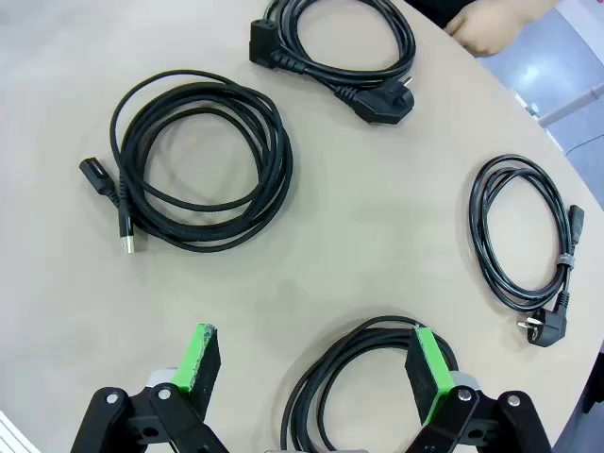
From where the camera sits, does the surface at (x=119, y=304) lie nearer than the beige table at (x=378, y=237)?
Yes.

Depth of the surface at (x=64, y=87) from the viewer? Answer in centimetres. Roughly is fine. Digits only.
24

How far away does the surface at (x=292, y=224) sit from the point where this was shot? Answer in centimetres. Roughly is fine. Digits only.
26

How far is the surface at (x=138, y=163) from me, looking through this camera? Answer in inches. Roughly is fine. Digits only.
9

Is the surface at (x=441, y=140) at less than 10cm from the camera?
No.

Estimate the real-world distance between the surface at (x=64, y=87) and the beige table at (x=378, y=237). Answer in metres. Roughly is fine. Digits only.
0.32

